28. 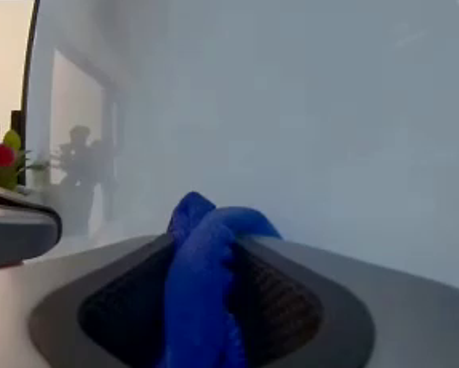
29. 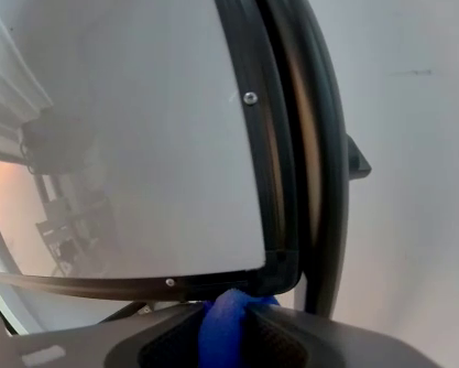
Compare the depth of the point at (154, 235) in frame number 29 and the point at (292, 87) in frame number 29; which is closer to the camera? The point at (292, 87) in frame number 29
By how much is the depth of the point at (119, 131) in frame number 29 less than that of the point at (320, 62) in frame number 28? 4.3 centimetres
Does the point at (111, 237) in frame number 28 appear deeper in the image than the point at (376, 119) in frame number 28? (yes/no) Yes
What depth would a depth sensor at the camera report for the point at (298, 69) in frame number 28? 12.6 centimetres
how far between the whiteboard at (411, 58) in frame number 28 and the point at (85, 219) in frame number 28 29.7 centimetres
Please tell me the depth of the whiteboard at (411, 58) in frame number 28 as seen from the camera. 10.2 centimetres
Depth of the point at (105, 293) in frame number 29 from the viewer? 9.1 centimetres
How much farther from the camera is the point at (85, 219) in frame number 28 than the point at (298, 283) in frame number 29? 14.7 centimetres
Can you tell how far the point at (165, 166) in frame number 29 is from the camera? 8.0 centimetres
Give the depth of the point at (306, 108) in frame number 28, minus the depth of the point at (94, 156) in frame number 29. 4.9 centimetres
